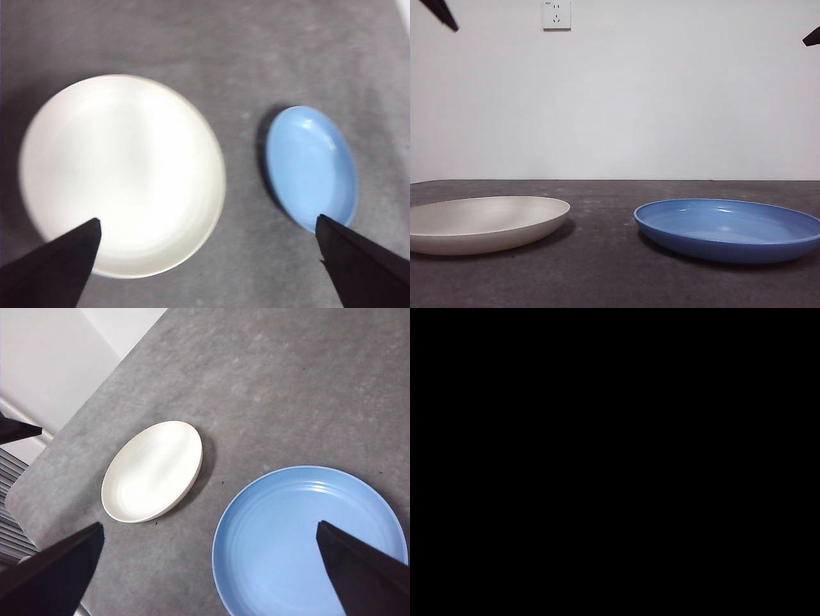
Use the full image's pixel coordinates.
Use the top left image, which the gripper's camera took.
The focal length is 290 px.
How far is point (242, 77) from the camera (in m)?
0.444
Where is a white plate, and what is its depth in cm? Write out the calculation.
Position in the image: (122, 174)
Edges: (35, 116), (211, 233)
Size in the image = sqrt((211 - 35)^2 + (233 - 116)^2) = 211 px
True size ≈ 20.4 cm
Distance from the camera = focal length * true size / size in the image = 290 * 20.4 / 211 = 28.0 cm
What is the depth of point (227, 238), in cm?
35.4
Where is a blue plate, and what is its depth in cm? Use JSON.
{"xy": [312, 165], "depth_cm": 46.5}
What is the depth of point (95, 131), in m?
0.302
